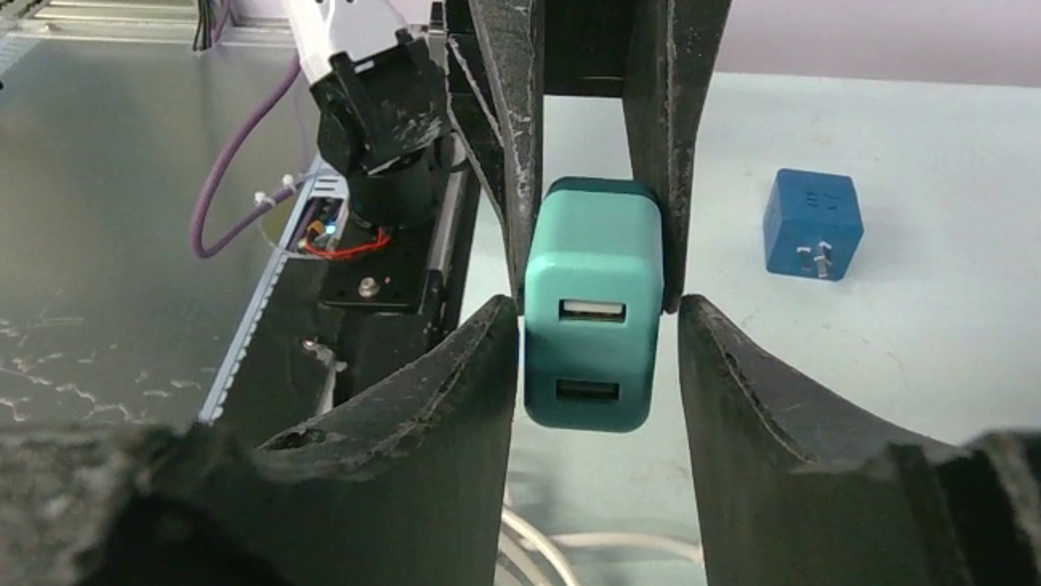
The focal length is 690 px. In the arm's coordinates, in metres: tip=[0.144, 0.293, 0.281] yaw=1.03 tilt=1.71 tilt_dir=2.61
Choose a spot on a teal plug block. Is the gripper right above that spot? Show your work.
Teal plug block: pixel (594, 266)
Spot straight below the gripper: (595, 309)
Error right in the picture ~ -0.002 m
Error up in the picture ~ -0.010 m, ignoring height (the point only appears above the landing spot because of the viewpoint)
Picture right, in the arm's axes = (cos(yaw), sin(yaw)) = (cos(1.03), sin(1.03)) = (0.515, 0.857)
Picture up, in the arm's axes = (-sin(yaw), cos(yaw)) = (-0.857, 0.515)
Move = error right * picture right + error up * picture up = -0.002 * (0.515, 0.857) + (-0.010) * (-0.857, 0.515) = (0.008, -0.007) m
New position = tip + move = (0.144, 0.293) + (0.008, -0.007) = (0.152, 0.286) m
Length of the move = sqrt(0.008**2 + (-0.007)**2) = 0.011 m
Lined up (within 0.02 m)? 0.011 < 0.02, so yes
